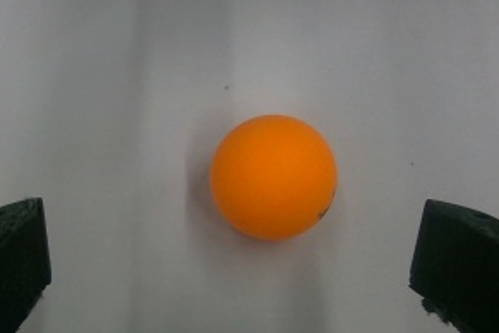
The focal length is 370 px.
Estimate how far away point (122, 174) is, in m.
0.143
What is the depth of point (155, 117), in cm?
14.9
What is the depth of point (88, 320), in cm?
13.0
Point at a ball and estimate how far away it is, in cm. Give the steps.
Position in the image: (273, 177)
Edge pixels: (211, 177), (336, 177)
Size in pixels = 336 − 211 = 125 px
True size ≈ 3.8 cm
Distance from the camera = focal length × true size ÷ size in pixels = 370 × 3.8 ÷ 125 = 11.2 cm
